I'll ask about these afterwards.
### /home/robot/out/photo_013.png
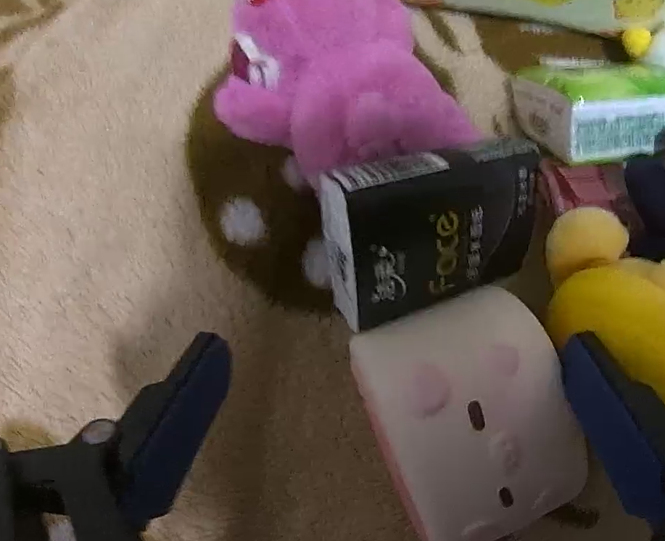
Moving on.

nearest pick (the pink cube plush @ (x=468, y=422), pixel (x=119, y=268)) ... pink cube plush @ (x=468, y=422)
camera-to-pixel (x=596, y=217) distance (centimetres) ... 11.3
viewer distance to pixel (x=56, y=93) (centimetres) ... 17.1
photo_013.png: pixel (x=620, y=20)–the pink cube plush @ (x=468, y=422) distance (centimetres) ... 18.7
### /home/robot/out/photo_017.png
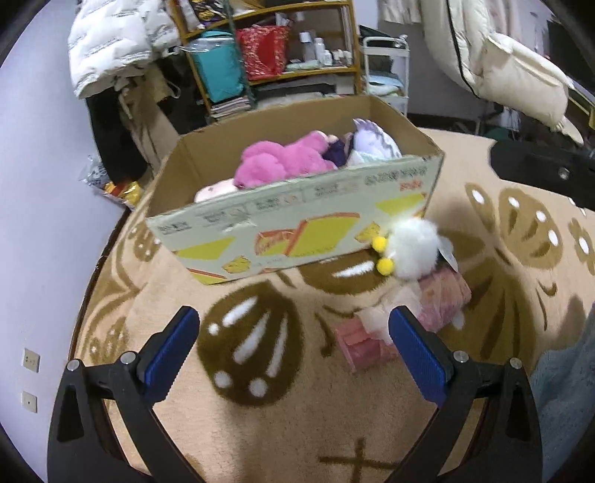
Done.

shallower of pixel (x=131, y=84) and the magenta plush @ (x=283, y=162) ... magenta plush @ (x=283, y=162)
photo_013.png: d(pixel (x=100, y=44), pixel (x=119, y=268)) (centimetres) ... 10.9
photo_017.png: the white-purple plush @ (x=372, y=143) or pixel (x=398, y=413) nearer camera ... pixel (x=398, y=413)
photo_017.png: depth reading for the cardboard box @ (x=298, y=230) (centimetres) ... 18.8
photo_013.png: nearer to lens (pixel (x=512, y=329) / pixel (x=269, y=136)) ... pixel (x=512, y=329)
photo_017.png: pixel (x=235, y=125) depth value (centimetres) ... 23.8
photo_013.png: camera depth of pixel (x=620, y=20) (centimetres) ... 15.1
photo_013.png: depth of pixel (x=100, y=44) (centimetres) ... 17.3
